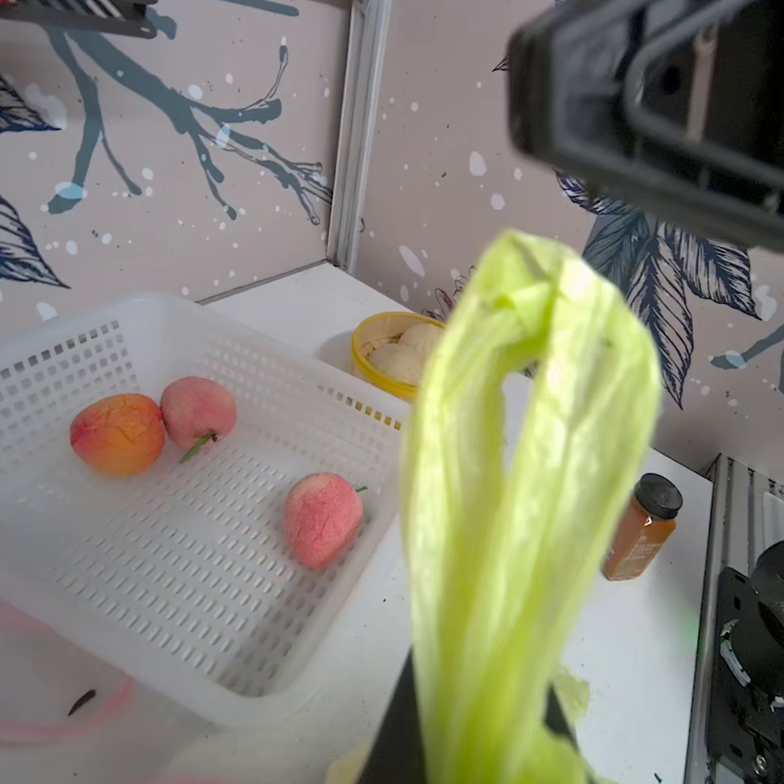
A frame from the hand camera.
- Is the white basket at <152, 535> positioned to the left or right of the gripper in this frame? Reply in plain English.
- I'm going with left.
- What distance along the pointing axis separates the jaws from the white basket at <152, 535>? In centimetres, please. Reply in plain English.
- Roughly 23.3 centimeters ahead of the tips.
